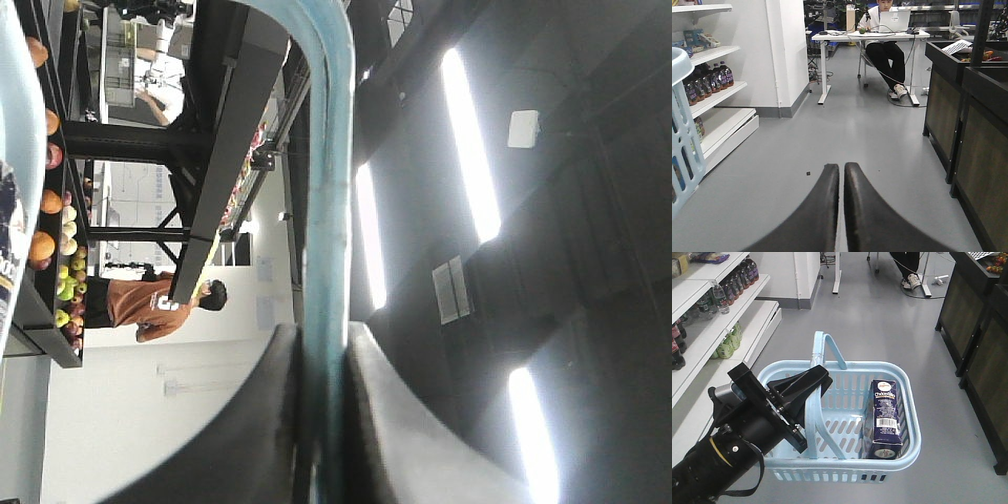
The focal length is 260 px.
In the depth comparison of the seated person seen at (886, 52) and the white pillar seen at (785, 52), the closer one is the white pillar.
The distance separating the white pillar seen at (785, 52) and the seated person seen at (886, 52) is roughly 131 centimeters.
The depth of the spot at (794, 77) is 271 centimeters.
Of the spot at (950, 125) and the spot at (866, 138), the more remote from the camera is the spot at (866, 138).
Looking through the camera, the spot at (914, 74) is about 297 centimeters away.
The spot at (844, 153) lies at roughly 195 centimeters from the camera.
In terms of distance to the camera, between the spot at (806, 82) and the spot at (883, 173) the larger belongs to the spot at (806, 82).
